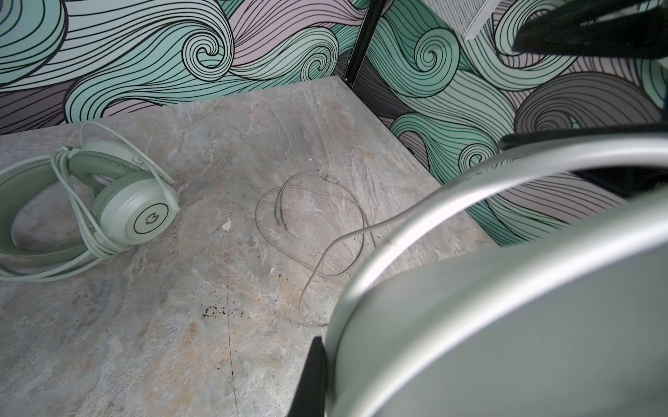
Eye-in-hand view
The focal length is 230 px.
Operator: Is pixel column 240, row 328 further away from the camera than pixel column 245, row 118?
Robot: No
Operator: Is pixel column 466, row 168 further away from the camera than pixel column 515, row 90?
Robot: Yes
Operator: Is pixel column 139, row 172 further away from the camera than pixel column 164, row 107?
Robot: No
Operator: how far between pixel column 515, row 90 and pixel column 245, row 118
Robot: 25.4 inches
Operator: How far back from the lens is pixel column 87, row 222?
Robot: 11.7 inches
